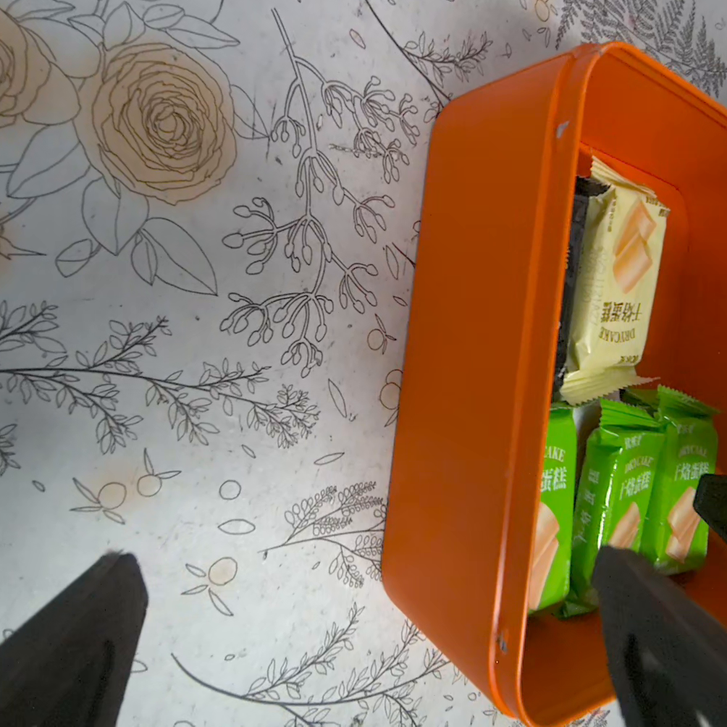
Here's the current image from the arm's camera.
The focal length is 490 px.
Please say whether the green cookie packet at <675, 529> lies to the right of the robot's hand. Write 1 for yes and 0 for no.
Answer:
1
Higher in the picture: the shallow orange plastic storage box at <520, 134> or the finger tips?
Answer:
the shallow orange plastic storage box at <520, 134>
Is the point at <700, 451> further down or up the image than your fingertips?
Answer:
up
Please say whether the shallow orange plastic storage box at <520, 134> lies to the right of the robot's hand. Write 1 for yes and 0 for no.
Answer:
1
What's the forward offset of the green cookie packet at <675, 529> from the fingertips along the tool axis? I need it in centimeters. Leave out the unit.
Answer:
8.9
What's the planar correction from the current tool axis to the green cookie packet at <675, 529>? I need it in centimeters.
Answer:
right by 14.4, down by 10.0
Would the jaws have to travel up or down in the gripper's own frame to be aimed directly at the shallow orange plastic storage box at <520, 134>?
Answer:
up
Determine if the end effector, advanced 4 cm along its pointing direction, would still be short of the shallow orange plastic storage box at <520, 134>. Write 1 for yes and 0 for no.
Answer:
1
